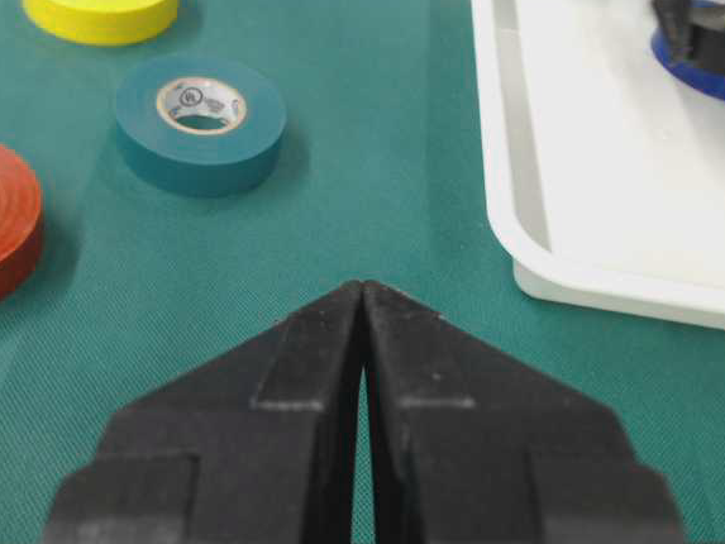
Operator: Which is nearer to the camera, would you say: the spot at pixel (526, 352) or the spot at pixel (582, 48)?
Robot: spot at pixel (526, 352)
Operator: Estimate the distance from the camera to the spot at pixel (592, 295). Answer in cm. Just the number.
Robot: 31.7
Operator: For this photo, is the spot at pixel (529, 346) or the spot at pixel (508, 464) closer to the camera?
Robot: spot at pixel (508, 464)
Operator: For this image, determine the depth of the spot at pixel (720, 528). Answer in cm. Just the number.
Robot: 28.1
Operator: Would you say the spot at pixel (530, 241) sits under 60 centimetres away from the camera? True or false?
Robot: true
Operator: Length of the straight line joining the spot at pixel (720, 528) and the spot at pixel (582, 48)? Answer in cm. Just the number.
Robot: 28.1
